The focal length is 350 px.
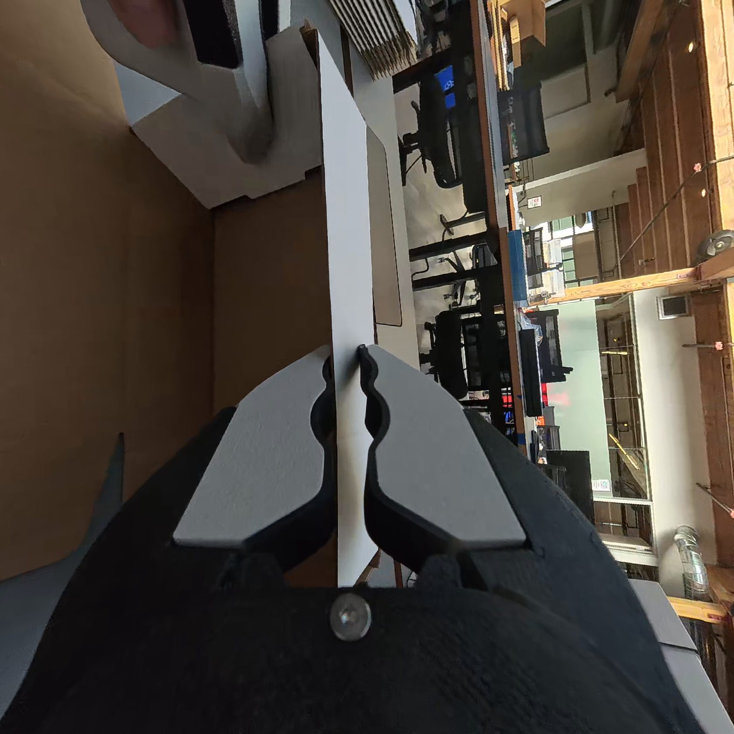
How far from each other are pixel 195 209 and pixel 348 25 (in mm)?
370

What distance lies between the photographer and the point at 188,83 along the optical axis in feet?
0.425

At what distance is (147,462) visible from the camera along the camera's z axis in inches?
6.37

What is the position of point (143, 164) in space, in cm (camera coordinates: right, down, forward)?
(-11.4, -10.2, 17.3)

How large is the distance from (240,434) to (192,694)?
0.050 meters

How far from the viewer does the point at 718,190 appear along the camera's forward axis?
5.057 meters

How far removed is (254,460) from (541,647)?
5.9 centimetres

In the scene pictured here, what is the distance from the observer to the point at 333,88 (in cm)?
13.7

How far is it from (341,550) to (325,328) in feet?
0.297

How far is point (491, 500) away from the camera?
7.2cm

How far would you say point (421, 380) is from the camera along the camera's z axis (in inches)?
4.25

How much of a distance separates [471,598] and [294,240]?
0.539 feet

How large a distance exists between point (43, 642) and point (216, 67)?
0.156 meters

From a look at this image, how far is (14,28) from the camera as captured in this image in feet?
0.428

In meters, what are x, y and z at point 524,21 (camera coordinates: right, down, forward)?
(1.683, -3.746, 3.979)

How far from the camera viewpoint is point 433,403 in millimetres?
98

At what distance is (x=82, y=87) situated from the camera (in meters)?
0.150

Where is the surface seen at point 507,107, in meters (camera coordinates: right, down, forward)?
(0.872, -1.633, 2.294)
